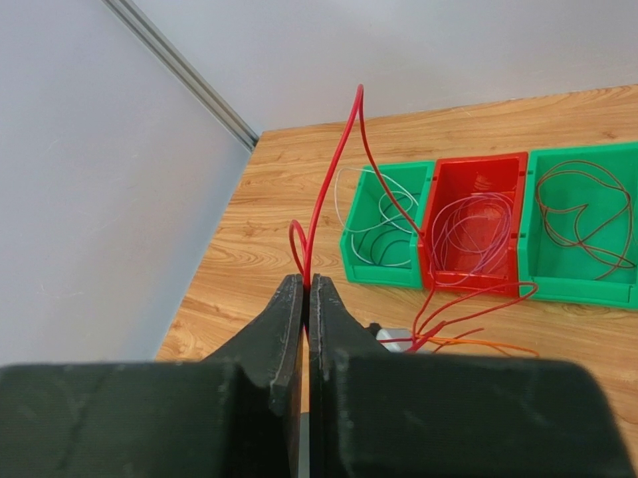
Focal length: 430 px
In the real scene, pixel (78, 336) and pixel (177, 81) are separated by 21.7 inches, point to point.
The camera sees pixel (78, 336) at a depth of 29.8 inches.
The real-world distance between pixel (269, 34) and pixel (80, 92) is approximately 13.9 inches.
